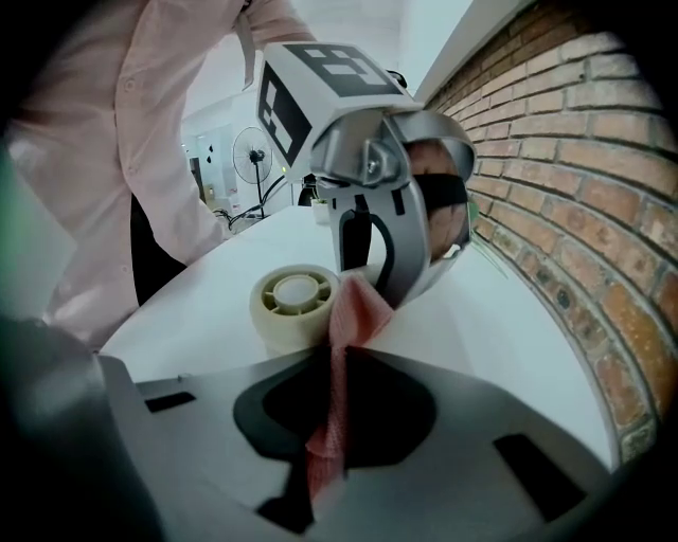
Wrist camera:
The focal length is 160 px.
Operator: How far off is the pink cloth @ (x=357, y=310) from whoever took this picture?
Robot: 10.5 cm
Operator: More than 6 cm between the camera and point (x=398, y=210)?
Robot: yep
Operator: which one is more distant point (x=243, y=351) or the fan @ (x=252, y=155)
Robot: the fan @ (x=252, y=155)
